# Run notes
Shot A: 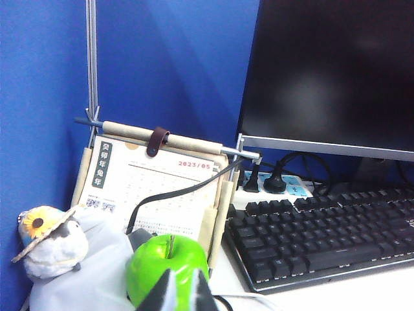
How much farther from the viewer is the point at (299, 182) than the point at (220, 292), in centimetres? 21.4
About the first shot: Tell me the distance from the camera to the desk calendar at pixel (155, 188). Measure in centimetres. 36.5
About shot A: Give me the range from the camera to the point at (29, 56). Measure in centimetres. 28.4
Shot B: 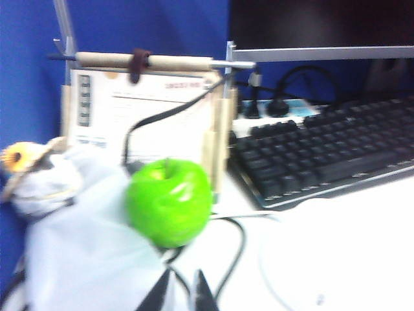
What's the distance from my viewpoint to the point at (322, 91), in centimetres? 57.6
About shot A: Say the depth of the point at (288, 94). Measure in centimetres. 39.6
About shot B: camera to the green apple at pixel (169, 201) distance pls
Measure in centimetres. 24.0
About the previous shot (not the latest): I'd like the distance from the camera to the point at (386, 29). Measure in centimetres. 37.2
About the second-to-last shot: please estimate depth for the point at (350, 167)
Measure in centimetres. 60.5
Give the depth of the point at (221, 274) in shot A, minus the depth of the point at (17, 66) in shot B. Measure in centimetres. 6.0
